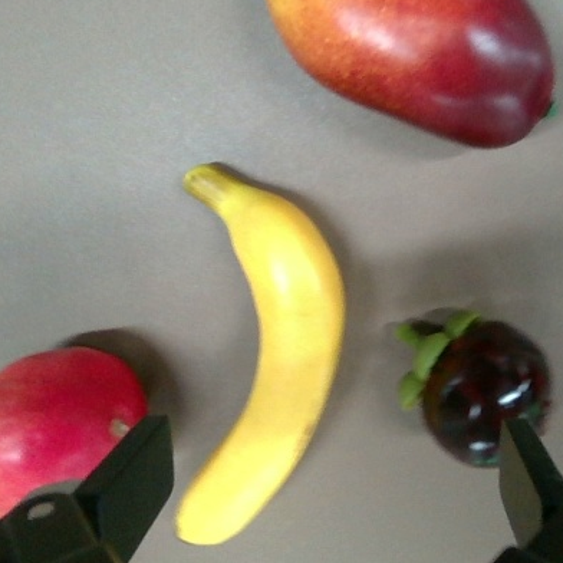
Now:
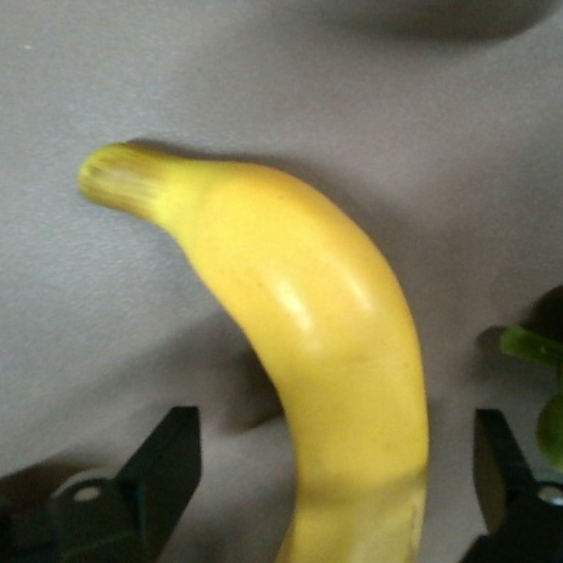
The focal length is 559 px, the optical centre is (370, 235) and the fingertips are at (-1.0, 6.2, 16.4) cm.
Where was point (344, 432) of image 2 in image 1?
[288, 350]
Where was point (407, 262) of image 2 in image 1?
[354, 271]
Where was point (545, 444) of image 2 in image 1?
[399, 391]
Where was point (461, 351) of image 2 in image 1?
[375, 330]
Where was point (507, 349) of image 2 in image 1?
[396, 335]
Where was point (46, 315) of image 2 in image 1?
[144, 245]
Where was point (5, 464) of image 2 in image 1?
[96, 322]
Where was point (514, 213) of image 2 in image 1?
[420, 260]
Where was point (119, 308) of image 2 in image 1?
[185, 252]
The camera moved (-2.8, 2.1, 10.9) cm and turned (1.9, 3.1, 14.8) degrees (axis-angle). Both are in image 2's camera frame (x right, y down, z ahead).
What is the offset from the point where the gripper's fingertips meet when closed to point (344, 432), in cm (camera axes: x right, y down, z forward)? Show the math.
Same point in image 1: (288, 350)
Lens distortion: small
Without the rotation = (288, 350) rotated by (-1.9, -3.1, -14.8) degrees = (292, 392)
Parallax in x = 292 - 344 = -52 px
Pixels from centre = 292 - 370 = -78 px
Depth = (focal length * move right - pixels from centre * move ahead) / parallax = (559 * (-2.8) - (-78) * 10.9) / (-52) = (-1565.2 - (-850.2)) / (-52) = -715 / (-52) = 13.8 cm
Right of the camera = (x - centre x) * depth / focal length = (344 - 370) * 13.8 / 559 = -0.6 cm
Down from the camera = (y - centre y) * depth / focal length = (432 - 235) * 13.8 / 559 = 4.9 cm
Offset = (right, down, depth) - fingertips = (-0.6, 4.9, 13.8) - (-1.0, 6.2, 16.4) = (0.4, -1.3, -2.6) cm
Is that point where the fingertips would close? maybe
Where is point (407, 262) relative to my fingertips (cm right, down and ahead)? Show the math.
Same point in image 1: (354, 271)
Lens distortion: small
Without the rotation = (354, 271) rotated by (-1.9, -3.1, -14.8) degrees = (336, 296)
Parallax in x = 336 - 407 = -71 px
Pixels from centre = 336 - 370 = -34 px
Depth = (focal length * move right - pixels from centre * move ahead) / parallax = (559 * (-2.8) - (-34) * 10.9) / (-71) = (-1565.2 - (-370.6)) / (-71) = -1194.6 / (-71) = 16.8 cm
Right of the camera = (x - centre x) * depth / focal length = (407 - 370) * 16.8 / 559 = 1.1 cm
Down from the camera = (y - centre y) * depth / focal length = (262 - 235) * 16.8 / 559 = 0.8 cm
Offset = (right, down, depth) - fingertips = (1.1, 0.8, 16.8) - (-1.0, 6.2, 16.4) = (2.1, -5.4, 0.4) cm
Is that point where the fingertips would close? no
